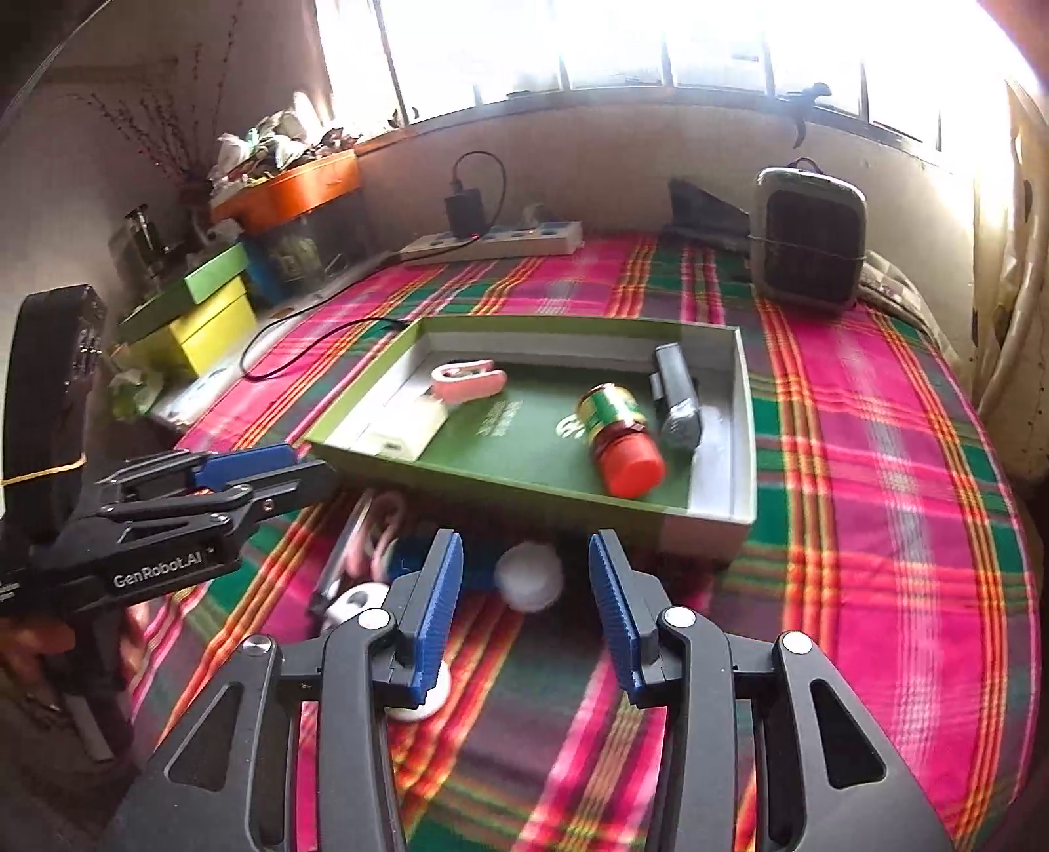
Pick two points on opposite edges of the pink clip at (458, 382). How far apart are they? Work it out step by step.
Real size ≈ 5.1 cm
Edge pixels: (431, 386), (507, 377)
Apparent size = sqrt((507 - 431)^2 + (386 - 377)^2) = 77 px
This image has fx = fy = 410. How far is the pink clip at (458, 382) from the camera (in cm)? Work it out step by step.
Distance = focal length * real size / apparent size = 410 * 5.1 / 77 = 27.2 cm
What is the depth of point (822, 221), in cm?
24.0
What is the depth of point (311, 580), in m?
0.192
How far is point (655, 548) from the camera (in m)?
0.169
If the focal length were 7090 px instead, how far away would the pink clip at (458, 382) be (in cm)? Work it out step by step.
Distance = focal length * real size / apparent size = 7090 * 5.1 / 77 = 469.6 cm
